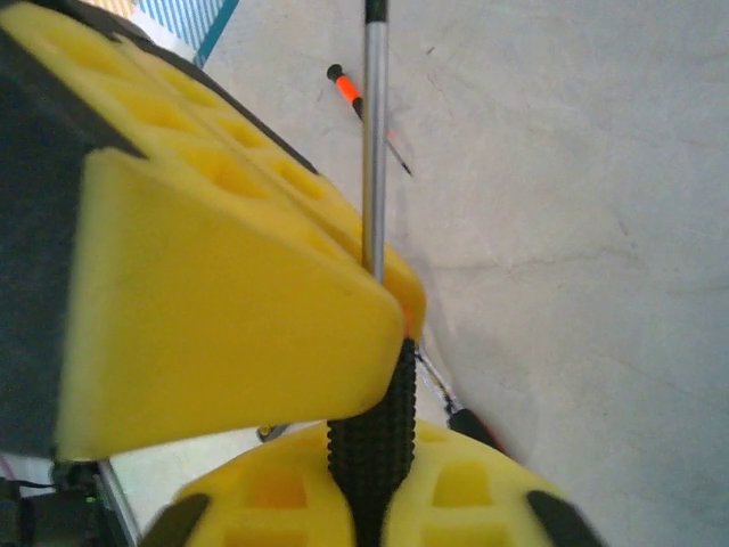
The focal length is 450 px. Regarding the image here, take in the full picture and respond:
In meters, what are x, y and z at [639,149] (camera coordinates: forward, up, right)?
(0.261, 0.074, 0.165)

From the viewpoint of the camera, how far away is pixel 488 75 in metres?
0.328

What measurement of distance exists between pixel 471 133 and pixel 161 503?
316mm

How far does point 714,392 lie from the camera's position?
0.218 meters

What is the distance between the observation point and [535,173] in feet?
0.958

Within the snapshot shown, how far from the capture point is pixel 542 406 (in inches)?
10.22

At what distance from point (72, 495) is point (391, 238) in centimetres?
45.2

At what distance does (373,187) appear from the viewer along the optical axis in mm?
69

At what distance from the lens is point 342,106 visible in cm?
40.4

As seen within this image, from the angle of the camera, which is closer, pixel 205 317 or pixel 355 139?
pixel 205 317

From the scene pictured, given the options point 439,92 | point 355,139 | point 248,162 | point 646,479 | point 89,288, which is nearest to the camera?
point 89,288

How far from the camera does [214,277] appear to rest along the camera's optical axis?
0.045 meters

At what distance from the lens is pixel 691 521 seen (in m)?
0.213

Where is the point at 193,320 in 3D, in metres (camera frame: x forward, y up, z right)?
(0.045, -0.005, -0.017)

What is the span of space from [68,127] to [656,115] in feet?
1.011

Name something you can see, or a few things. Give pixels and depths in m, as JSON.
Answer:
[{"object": "slim orange-collared steel screwdriver", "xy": [347, 89], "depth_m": 0.391}]

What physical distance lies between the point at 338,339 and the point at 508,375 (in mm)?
243
